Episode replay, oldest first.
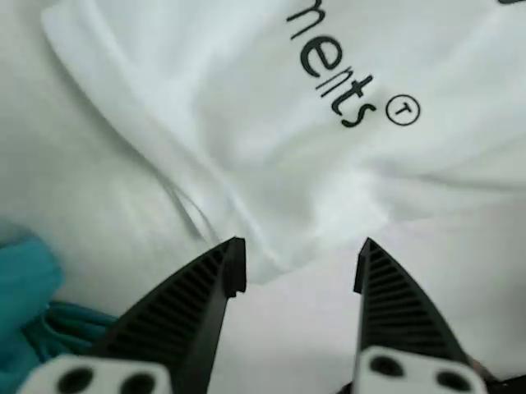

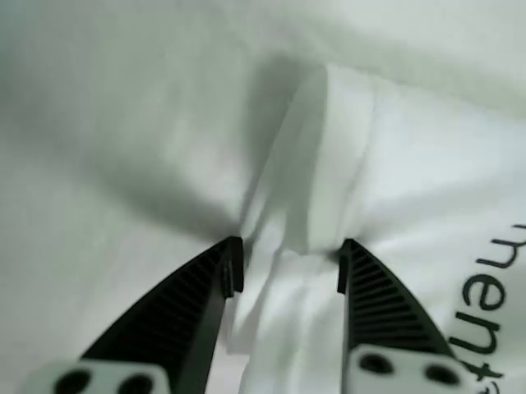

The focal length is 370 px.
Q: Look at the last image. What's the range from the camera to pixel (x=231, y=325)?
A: Looks like 14.7 cm.
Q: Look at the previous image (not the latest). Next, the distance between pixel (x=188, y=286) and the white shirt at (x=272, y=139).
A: 7.7 cm
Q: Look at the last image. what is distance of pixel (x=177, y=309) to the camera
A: 9.6 cm from the camera.
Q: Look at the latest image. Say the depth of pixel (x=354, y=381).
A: I'd estimate 7.1 cm.
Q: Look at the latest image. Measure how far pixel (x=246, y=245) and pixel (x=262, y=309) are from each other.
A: Straight line: 2.7 cm.
